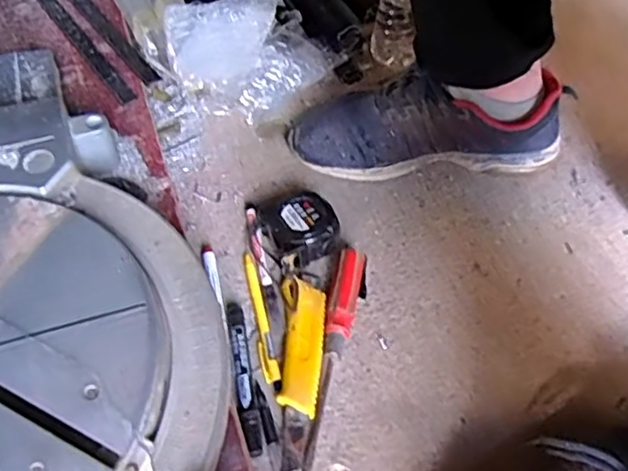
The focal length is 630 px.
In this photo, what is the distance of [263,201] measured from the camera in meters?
0.643

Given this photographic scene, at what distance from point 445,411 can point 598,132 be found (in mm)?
398

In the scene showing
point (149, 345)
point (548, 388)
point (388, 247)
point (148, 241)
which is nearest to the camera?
point (149, 345)

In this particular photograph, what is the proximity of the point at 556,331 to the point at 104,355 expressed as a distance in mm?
399

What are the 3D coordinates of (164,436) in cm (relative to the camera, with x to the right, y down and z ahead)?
(-10.0, 13.3, 41.4)

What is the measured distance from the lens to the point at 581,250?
2.125ft

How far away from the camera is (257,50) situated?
665 millimetres

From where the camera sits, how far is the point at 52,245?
1.521ft

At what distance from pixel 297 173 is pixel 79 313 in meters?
0.298

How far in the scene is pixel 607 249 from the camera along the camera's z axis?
0.650 meters

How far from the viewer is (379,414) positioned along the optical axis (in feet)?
1.743

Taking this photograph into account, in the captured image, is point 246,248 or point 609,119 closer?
point 246,248

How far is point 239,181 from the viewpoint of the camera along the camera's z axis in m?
0.655

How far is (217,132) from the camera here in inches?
27.07

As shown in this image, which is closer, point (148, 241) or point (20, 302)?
point (20, 302)

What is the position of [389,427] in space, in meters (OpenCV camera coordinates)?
(0.060, 0.156, 0.526)

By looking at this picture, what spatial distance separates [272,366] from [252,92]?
0.304 metres

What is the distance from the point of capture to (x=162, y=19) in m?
0.659

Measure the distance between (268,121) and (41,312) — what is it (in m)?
0.365

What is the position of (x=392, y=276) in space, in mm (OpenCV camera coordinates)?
(73, 38, 608)

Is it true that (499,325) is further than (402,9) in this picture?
No

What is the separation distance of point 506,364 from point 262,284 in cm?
22.7

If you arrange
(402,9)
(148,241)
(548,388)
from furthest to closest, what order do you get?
1. (402,9)
2. (548,388)
3. (148,241)
